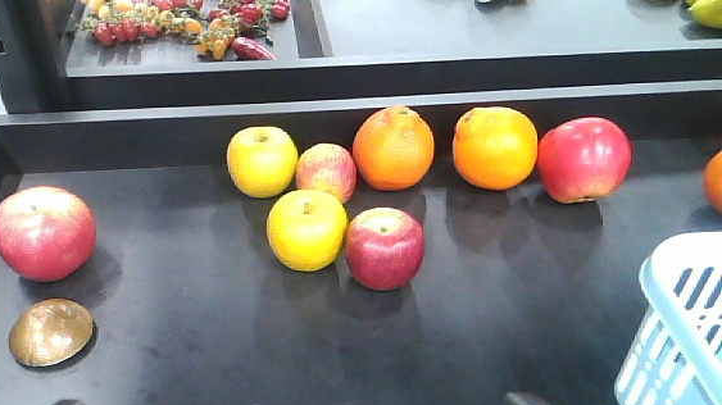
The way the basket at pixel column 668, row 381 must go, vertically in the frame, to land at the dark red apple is up.
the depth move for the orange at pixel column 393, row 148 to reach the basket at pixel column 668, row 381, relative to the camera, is closer
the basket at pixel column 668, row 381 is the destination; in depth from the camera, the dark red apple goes closer
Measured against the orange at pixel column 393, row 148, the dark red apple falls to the right in the image.
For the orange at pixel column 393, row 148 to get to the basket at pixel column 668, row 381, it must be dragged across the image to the right.
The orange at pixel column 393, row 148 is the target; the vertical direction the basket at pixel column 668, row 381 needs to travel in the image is up.
